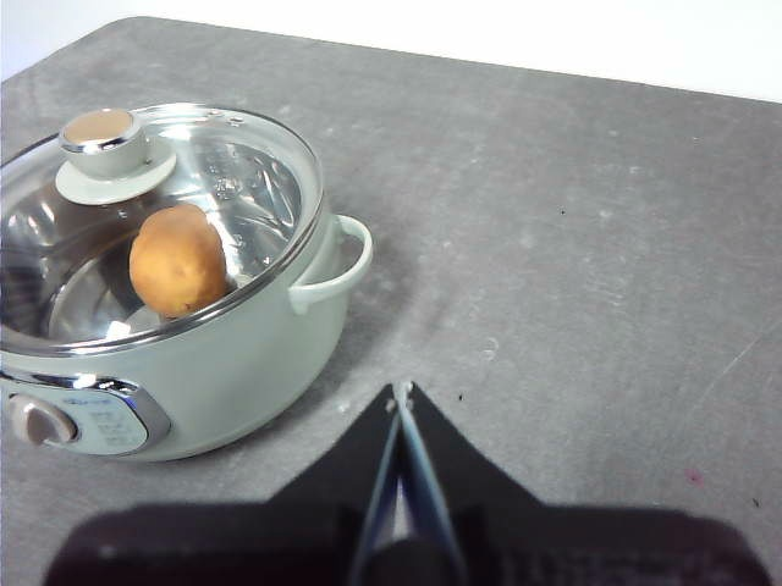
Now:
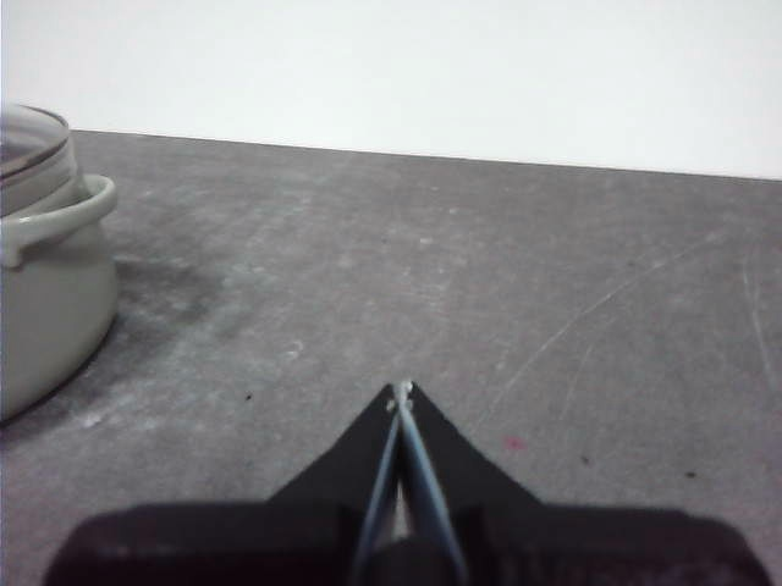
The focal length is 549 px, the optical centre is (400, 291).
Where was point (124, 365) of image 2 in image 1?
[355, 350]
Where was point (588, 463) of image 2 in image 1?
[758, 507]
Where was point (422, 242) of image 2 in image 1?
[602, 216]
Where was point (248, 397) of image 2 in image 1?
[460, 397]
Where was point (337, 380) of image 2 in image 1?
[533, 387]
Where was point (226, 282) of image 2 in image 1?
[421, 259]
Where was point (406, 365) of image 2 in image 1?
[593, 378]
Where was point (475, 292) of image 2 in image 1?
[658, 291]
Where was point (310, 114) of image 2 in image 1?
[480, 25]
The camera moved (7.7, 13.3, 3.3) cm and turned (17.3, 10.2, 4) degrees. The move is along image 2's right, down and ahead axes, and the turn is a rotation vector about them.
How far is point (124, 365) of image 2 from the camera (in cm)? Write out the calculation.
Match in image 1: (355, 350)
Lens distortion: small
With the camera's turn undone = (355, 350) rotated by (-17.3, -10.2, -4) degrees = (256, 542)
Disparity in y = 542 - 365 = 177 px
Pixels from centre = 542 - 291 = 251 px
Depth = (focal length * move down - pixels from centre * move ahead) / disparity = (549 * 13.3 - 251 * 3.3) / 177 = (7301.7 - 828.3) / 177 = 6473.4 / 177 = 36.6 cm
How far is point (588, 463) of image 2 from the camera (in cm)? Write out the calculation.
Match in image 1: (758, 507)
Lens distortion: small
With the camera's turn undone = (758, 507) rotated by (-17.3, -10.2, -4) degrees = (698, 668)
Disparity in y = 668 - 463 = 205 px
Pixels from centre = 668 - 291 = 377 px
Depth = (focal length * move down - pixels from centre * move ahead) / disparity = (549 * 13.3 - 377 * 3.3) / 205 = (7301.7 - 1244.1) / 205 = 6057.6 / 205 = 29.5 cm
